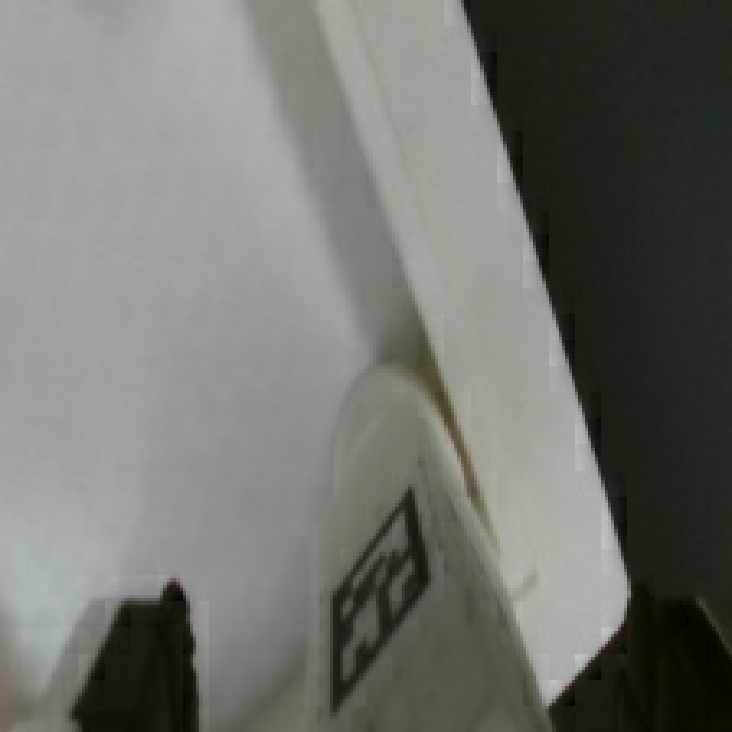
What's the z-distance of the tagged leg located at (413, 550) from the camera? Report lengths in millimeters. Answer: 88
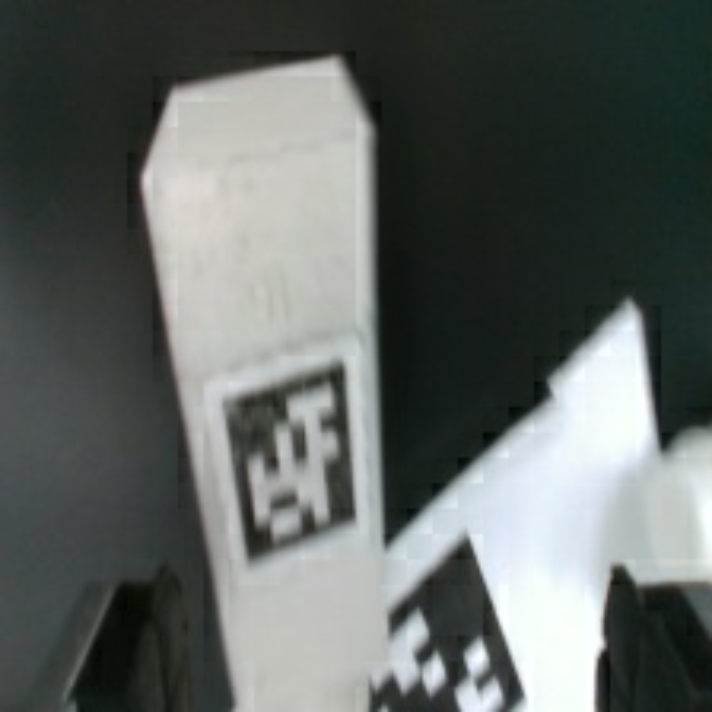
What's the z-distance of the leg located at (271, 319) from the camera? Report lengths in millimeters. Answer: 77
